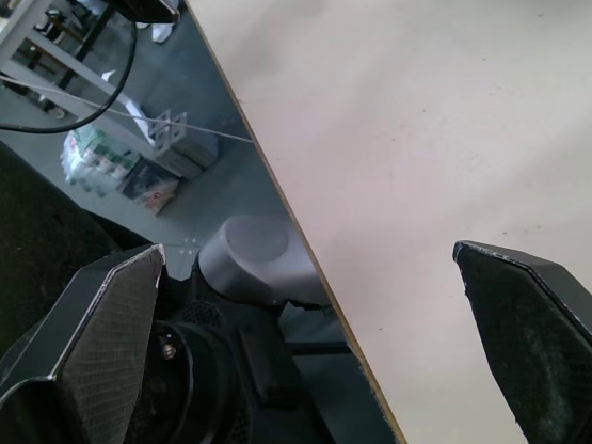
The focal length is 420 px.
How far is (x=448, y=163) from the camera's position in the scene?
17.5cm

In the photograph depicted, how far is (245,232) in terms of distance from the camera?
406mm

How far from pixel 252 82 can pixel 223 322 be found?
0.583ft

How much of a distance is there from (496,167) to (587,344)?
0.112 meters

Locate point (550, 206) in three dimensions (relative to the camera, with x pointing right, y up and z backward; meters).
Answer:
(0.089, 0.005, -0.146)

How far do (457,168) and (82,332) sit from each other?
0.500ft

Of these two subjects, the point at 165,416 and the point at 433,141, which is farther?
the point at 165,416

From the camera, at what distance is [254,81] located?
289mm

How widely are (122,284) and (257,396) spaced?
0.233 m

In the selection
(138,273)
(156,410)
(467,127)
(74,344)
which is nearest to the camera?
(74,344)

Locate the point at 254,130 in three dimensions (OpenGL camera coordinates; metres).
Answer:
(-0.027, 0.059, -0.270)

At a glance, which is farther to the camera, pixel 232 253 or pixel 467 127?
pixel 232 253

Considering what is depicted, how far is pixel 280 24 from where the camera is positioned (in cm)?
29.7

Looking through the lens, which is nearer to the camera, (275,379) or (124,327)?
(124,327)

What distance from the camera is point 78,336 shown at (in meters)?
0.062

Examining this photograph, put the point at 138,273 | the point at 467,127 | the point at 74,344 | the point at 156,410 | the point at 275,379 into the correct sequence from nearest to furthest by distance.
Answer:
the point at 74,344
the point at 138,273
the point at 467,127
the point at 156,410
the point at 275,379

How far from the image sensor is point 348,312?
0.180m

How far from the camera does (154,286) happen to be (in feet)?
0.317

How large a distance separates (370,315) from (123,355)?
11.5 cm

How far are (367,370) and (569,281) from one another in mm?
105

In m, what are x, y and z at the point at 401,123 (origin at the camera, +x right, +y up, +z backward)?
(0.050, 0.047, -0.198)

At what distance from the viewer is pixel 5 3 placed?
959 mm

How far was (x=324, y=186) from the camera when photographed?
21.5cm
